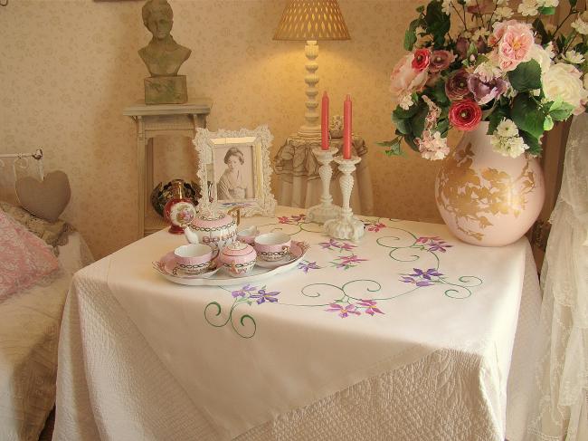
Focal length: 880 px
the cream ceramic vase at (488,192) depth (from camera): 2.02m
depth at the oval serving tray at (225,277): 1.94m
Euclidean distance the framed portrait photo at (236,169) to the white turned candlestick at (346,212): 0.34m
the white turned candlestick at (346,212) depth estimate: 2.22m
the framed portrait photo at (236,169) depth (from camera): 2.36m
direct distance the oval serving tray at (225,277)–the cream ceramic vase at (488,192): 0.63m
